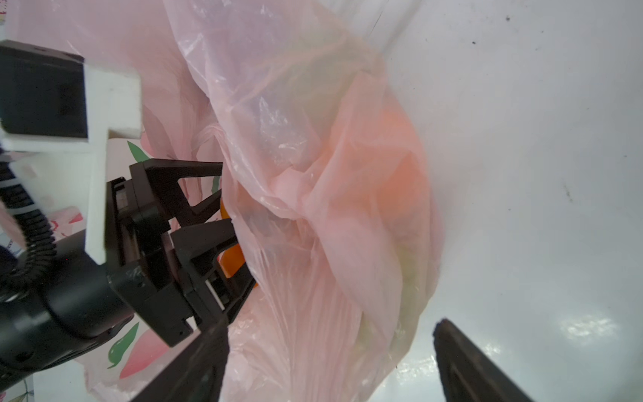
- What depth would a depth sensor at the camera report for point column 451, row 201?
A. 104 millimetres B. 180 millimetres C. 60 millimetres
- B
- Determine the distance from point column 194, row 380 to point column 98, row 166.
A. 155 millimetres B. 248 millimetres C. 97 millimetres
- C
- What's the distance from my viewpoint to point column 491, row 394?
A. 64 millimetres B. 108 millimetres
- A
- From the camera, how far is point column 472, row 310?
A. 172 millimetres B. 106 millimetres
- A
- Camera-wise, point column 549, row 52 or point column 98, row 166, which is closer?
A. point column 98, row 166 B. point column 549, row 52
- A
